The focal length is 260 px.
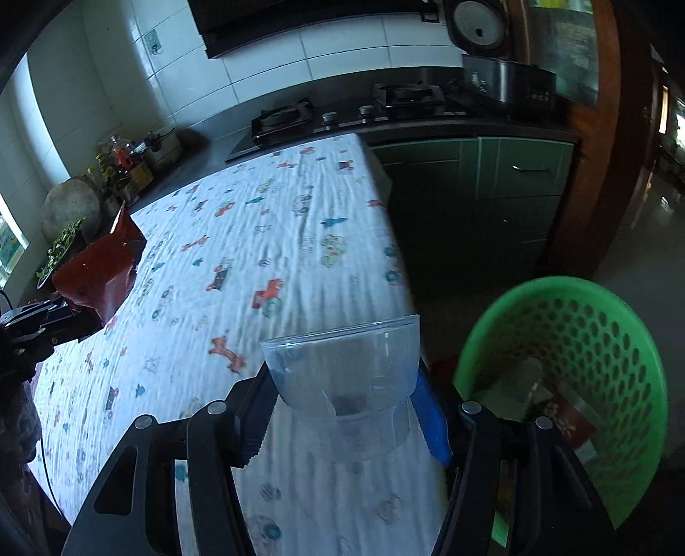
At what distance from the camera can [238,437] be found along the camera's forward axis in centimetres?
6.6

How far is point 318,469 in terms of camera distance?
0.144 m

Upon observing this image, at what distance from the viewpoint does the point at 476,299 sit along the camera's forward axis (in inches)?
40.36

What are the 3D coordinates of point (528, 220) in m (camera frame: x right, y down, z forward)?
(0.662, -0.253, 0.739)

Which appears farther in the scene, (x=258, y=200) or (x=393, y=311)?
(x=258, y=200)

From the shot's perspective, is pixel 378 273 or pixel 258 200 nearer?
pixel 378 273

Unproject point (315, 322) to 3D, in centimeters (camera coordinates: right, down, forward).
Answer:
(-2.2, 2.6, 21.8)

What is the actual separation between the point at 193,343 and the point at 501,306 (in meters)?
0.294

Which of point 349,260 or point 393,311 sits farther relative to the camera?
point 349,260

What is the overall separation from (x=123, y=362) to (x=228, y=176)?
1.427ft

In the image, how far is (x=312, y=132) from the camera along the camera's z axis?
0.624 meters

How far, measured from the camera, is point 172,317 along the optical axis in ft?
0.857

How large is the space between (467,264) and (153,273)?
0.964 meters

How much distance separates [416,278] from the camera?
3.188 ft

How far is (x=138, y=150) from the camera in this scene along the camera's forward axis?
700mm

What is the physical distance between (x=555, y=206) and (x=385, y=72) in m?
0.832

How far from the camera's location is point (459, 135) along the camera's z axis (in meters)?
0.551
